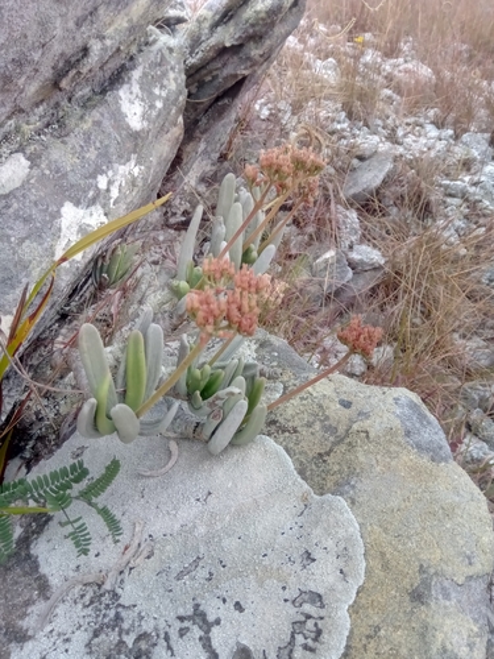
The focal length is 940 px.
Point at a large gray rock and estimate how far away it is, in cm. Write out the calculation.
Pixel: (368, 177)
Opposite edges: (347, 198), (390, 153)
Size in the image = sqrt((390 - 347)**2 + (198 - 153)**2) = 62 px
Physical size ~ 8.2 cm
Depth = focal length * physical size / size in the image = 940 * 8.2 / 62 = 124.3 cm
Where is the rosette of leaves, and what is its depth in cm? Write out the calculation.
Pixel: (224, 236)
Opposite edges: (174, 293), (254, 190)
Size in the image = sqrt((254 - 174)**2 + (293 - 190)**2) = 130 px
Physical size ~ 11.1 cm
Depth = focal length * physical size / size in the image = 940 * 11.1 / 130 = 80.3 cm
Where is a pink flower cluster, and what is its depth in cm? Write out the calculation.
Pixel: (228, 299)
Opposite edges: (199, 327), (268, 274)
Size in the image = sqrt((268 - 199)**2 + (327 - 274)**2) = 87 px
Physical size ~ 4.8 cm
Depth = focal length * physical size / size in the image = 940 * 4.8 / 87 = 51.9 cm
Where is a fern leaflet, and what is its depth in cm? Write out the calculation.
Pixel: (108, 519)
Opposite edges: (91, 501), (119, 539)
Size in the image = sqrt((119 - 91)**2 + (539 - 501)**2) = 47 px
Physical size ~ 2.9 cm
Depth = focal length * physical size / size in the image = 940 * 2.9 / 47 = 58.0 cm
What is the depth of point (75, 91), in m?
0.755
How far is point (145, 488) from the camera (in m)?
0.619
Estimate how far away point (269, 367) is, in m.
0.755
